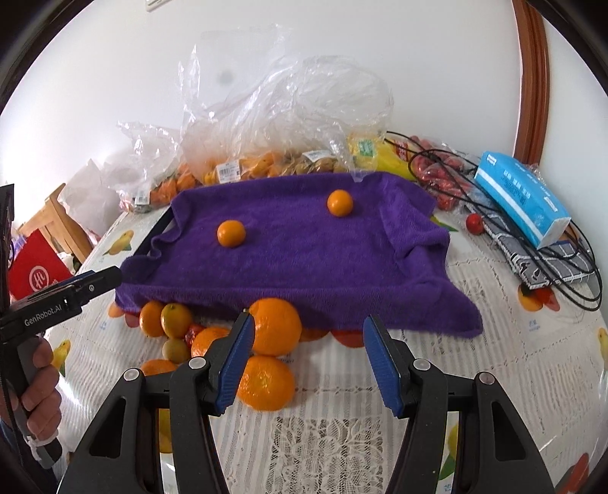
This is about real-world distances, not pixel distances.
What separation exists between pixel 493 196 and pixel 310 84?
0.307m

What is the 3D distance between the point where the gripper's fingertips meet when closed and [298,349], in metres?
0.064

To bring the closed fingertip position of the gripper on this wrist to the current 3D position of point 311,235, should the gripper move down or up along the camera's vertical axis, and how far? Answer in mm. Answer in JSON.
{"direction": "up", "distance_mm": 63}

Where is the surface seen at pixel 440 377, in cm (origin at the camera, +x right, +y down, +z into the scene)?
(4.6, 4.2, 6.4)

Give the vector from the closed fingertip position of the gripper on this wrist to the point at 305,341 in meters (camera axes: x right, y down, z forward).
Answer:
(-0.004, 0.032, 0.056)

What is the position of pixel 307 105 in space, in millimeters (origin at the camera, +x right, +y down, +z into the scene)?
(-2, -213, 276)

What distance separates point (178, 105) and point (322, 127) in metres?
0.386

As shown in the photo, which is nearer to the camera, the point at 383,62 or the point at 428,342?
the point at 428,342

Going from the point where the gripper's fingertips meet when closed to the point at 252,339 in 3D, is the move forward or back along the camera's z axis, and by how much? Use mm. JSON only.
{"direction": "back", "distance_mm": 23}

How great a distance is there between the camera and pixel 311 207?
1.024 feet

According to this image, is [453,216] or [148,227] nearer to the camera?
[453,216]

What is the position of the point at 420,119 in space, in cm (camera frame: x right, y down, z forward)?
(23.2, -28.7, 38.4)

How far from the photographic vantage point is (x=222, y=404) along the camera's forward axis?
0.063 m

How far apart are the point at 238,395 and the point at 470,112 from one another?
605mm

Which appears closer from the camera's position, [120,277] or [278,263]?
[120,277]

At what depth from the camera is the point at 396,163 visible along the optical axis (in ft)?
1.110

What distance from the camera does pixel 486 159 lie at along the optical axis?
25.1 centimetres

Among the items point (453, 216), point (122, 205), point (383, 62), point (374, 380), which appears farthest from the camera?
point (122, 205)

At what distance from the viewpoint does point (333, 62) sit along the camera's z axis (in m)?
0.174

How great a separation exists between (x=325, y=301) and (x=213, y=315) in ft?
0.339

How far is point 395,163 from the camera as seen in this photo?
338mm

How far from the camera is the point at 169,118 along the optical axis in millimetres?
408

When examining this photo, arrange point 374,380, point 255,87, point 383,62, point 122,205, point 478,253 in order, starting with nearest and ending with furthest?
point 374,380
point 478,253
point 255,87
point 383,62
point 122,205

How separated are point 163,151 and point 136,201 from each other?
0.141 metres

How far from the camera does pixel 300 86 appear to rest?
0.825ft

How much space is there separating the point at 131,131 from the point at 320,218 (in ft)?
1.171

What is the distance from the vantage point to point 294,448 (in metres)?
0.121
